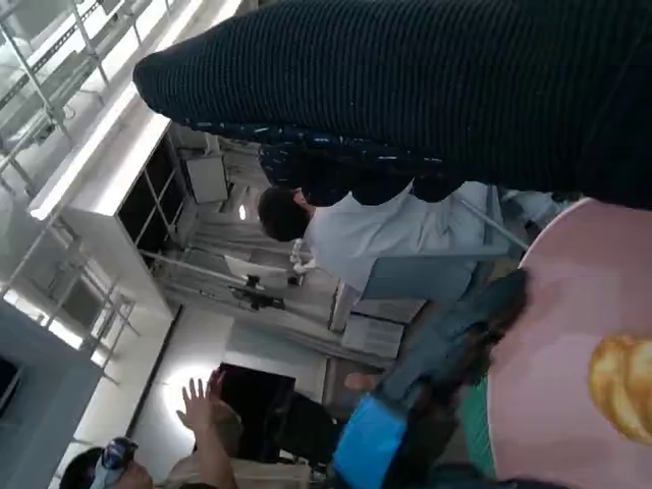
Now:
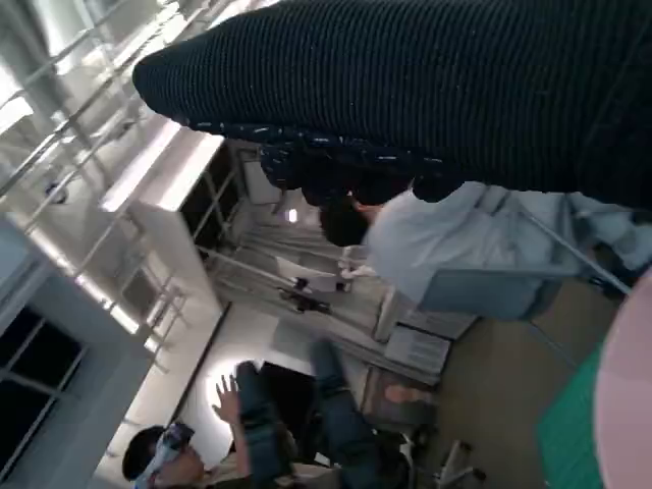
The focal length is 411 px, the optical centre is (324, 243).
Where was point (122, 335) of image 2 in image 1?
[64, 351]
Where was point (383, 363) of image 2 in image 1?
[341, 352]
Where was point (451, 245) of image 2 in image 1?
[389, 232]
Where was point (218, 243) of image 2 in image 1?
[164, 246]
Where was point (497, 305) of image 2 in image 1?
[437, 287]
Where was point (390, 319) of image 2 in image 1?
[345, 309]
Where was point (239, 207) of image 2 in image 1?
[184, 207]
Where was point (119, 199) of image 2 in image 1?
[49, 206]
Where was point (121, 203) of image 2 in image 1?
[51, 210]
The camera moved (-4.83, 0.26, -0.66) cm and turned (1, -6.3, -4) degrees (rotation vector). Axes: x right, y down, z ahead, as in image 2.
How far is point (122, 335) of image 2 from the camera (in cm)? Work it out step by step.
In image 1: (64, 351)
Lens distortion: small
Without the rotation = (64, 351) rotated by (-1, 6.3, 4) degrees = (116, 336)
Shift in x = 116 - 122 = -6 px, too small to triangulate
Estimated depth ~ 276.1 cm
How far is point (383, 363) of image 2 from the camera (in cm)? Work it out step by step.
In image 1: (341, 352)
Lens distortion: small
Without the rotation = (341, 352) rotated by (-1, 6.3, 4) degrees = (379, 363)
Shift in x = 379 - 383 = -4 px, too small to triangulate
Estimated depth ~ 395.4 cm
